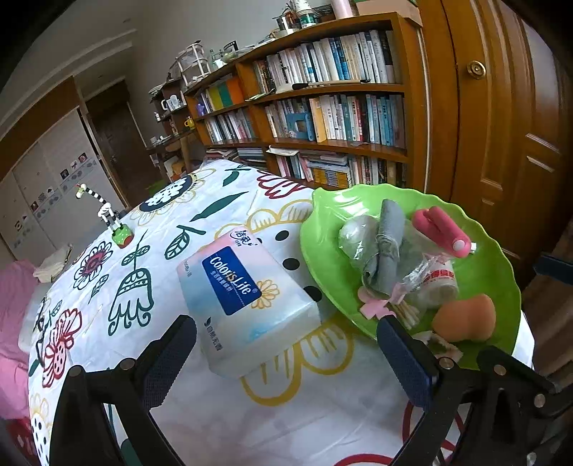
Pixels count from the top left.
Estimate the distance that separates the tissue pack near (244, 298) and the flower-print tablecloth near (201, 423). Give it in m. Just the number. 0.122
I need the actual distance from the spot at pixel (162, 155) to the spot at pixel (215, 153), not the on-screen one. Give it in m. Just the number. 1.378
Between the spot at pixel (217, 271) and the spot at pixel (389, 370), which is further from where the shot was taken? spot at pixel (217, 271)
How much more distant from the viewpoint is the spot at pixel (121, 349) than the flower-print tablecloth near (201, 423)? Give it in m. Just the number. 0.062
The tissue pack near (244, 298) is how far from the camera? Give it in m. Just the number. 0.160
